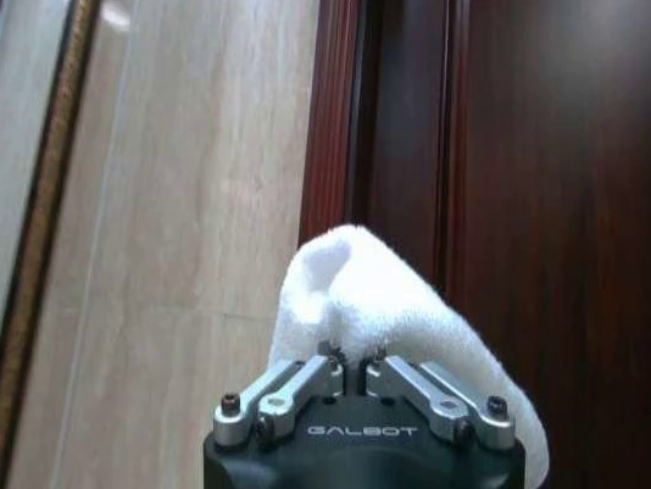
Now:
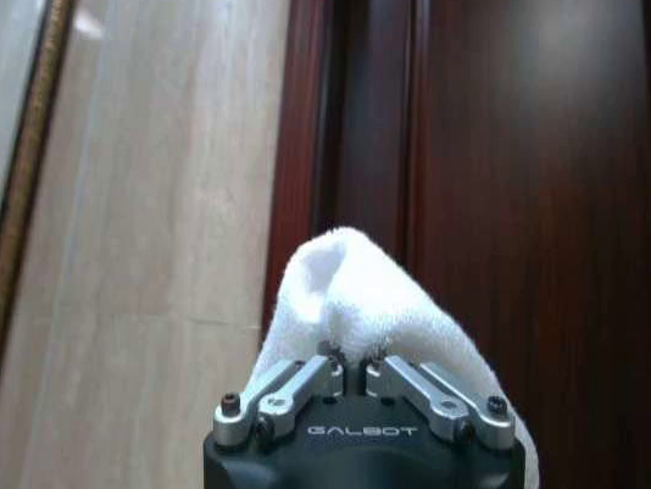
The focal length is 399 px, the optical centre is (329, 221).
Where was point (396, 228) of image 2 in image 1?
[434, 224]
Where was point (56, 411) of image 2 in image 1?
[85, 402]
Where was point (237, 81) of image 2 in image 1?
[266, 66]
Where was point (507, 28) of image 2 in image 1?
[557, 5]
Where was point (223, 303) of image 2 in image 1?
[252, 296]
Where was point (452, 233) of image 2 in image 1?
[496, 226]
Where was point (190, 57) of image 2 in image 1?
[218, 42]
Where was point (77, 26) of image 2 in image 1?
[105, 11]
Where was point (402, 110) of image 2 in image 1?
[441, 95]
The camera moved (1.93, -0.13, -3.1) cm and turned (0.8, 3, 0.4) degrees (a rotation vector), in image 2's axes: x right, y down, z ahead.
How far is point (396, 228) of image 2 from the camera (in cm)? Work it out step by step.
Match in image 1: (434, 224)
Lens distortion: small
With the camera's turn undone = (434, 224) rotated by (-0.8, -3, -0.4) degrees = (412, 229)
Disparity in x = 412 - 396 = 16 px
Pixels from centre = 412 - 329 = 83 px
Depth = (focal length * move right - pixels from centre * move ahead) / disparity = (399 * 1.93 - 83 * (-3.1)) / 16 = (770.07 - (-257.3)) / 16 = 1027.37 / 16 = 64.2 cm
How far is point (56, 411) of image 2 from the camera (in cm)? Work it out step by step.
Match in image 1: (85, 402)
Lens distortion: small, but non-square pixels can throw off triangulation
Depth ≈ 65.5 cm
